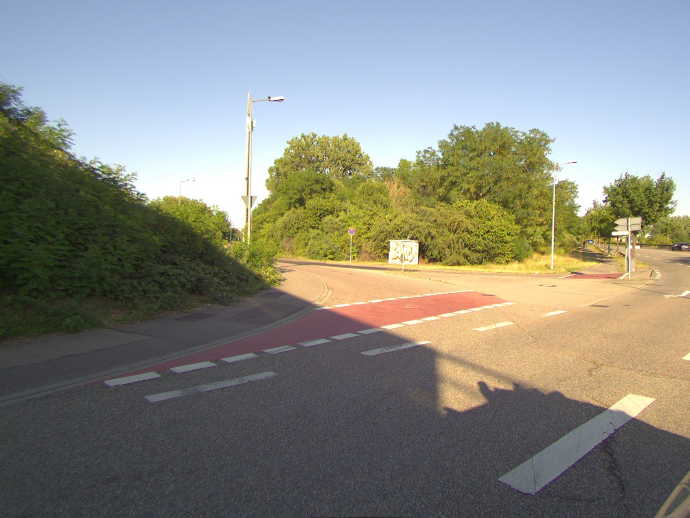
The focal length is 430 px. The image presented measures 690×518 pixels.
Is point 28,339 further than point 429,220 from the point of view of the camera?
No

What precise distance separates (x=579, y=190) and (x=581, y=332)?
45196 mm

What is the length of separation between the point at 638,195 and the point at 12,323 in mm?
40742

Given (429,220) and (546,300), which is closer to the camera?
(546,300)

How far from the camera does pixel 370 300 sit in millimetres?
12303

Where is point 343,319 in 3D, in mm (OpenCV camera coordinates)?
(-20, 1251, 9279)

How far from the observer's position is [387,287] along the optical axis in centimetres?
1579

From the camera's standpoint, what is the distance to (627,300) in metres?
13.3

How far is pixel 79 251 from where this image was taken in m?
8.27

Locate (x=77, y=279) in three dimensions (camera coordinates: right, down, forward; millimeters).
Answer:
(-4877, 349, 8056)

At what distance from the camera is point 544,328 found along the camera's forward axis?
8.44 metres

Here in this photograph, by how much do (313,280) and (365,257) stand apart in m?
24.1

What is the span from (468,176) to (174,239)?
123 ft

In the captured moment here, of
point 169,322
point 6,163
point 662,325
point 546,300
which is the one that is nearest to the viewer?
point 169,322

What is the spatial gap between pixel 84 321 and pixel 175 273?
3262 mm

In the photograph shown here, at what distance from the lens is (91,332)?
7.31 metres

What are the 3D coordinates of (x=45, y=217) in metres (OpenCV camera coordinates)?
(-5.60, -0.75, 8.29)

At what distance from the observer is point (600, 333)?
25.7ft

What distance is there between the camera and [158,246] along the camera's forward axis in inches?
438

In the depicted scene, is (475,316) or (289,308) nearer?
(475,316)

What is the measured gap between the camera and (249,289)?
12.9 m

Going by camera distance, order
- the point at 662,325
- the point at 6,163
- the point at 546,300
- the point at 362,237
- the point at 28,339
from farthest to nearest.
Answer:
the point at 362,237 → the point at 546,300 → the point at 6,163 → the point at 662,325 → the point at 28,339

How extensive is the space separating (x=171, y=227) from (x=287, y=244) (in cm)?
3484
